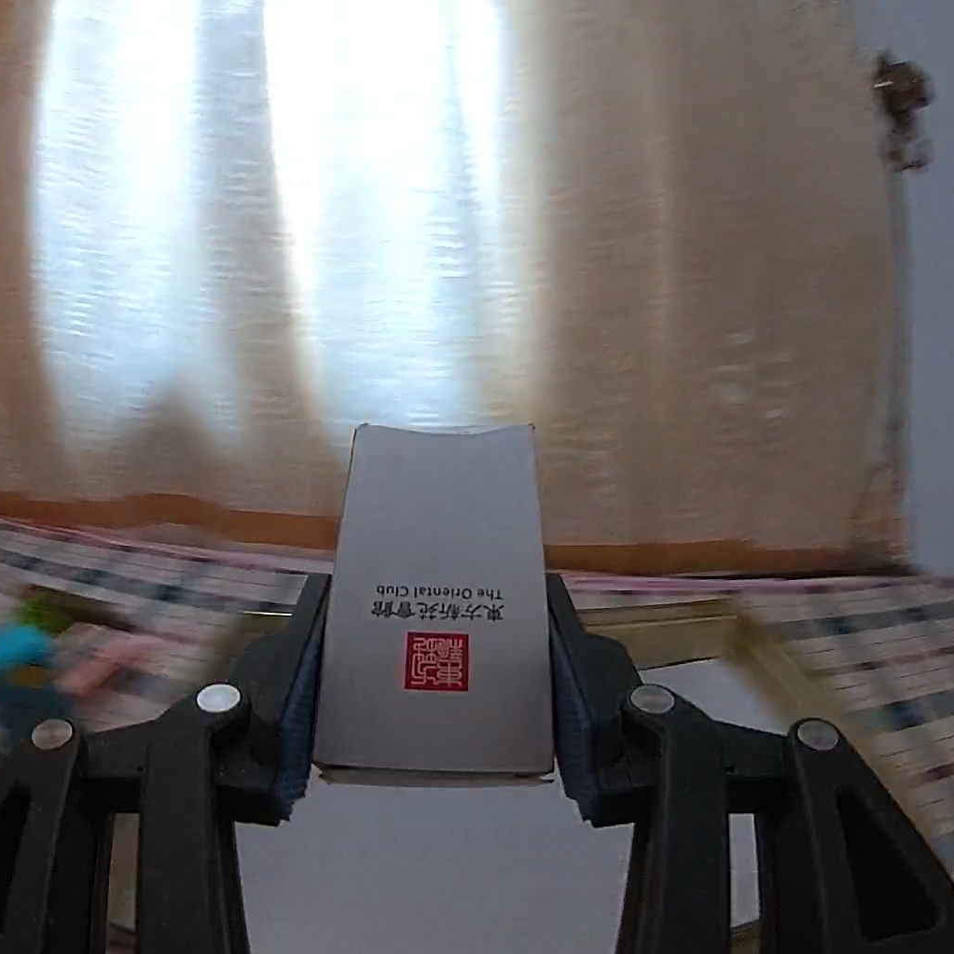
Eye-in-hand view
the grey box span across	0.040 m
the grey box camera distance	0.103 m
